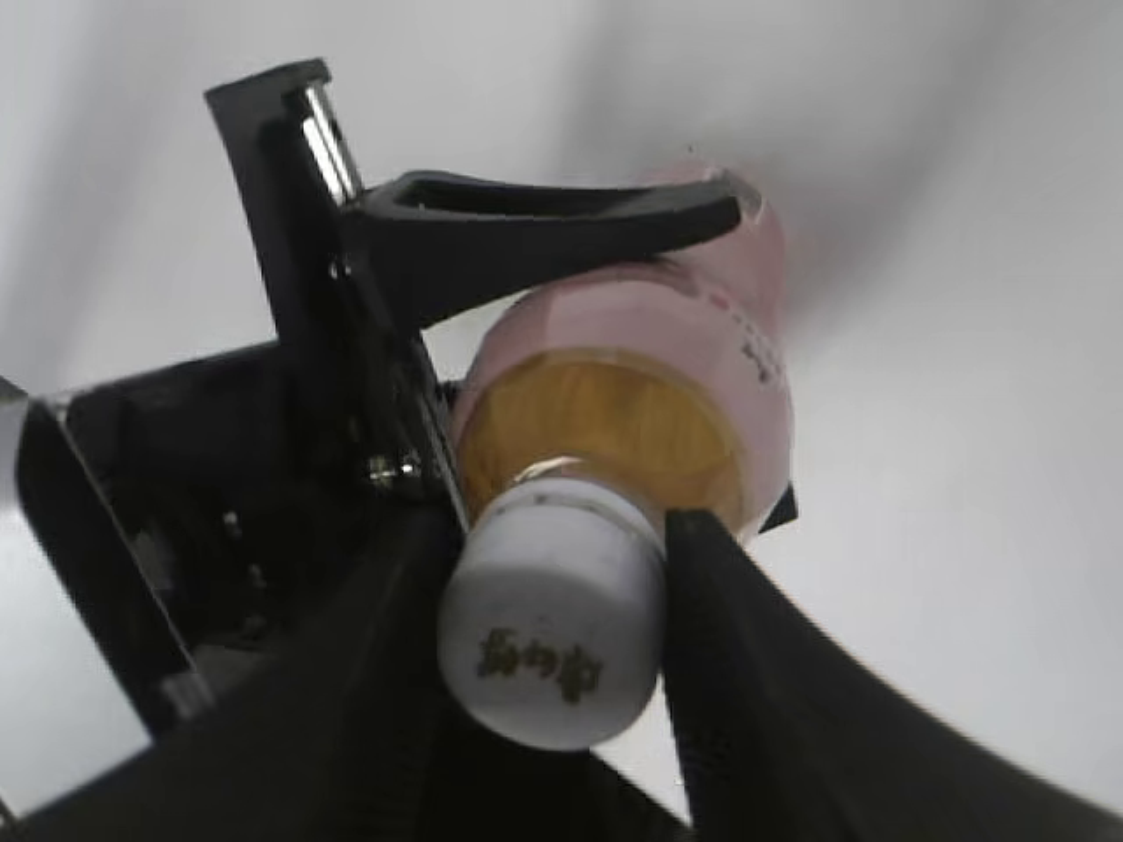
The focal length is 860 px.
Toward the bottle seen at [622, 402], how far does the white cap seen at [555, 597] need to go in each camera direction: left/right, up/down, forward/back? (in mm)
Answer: right by 9 mm, up by 21 mm, forward by 27 mm
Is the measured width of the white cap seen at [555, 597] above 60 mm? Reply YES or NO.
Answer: NO
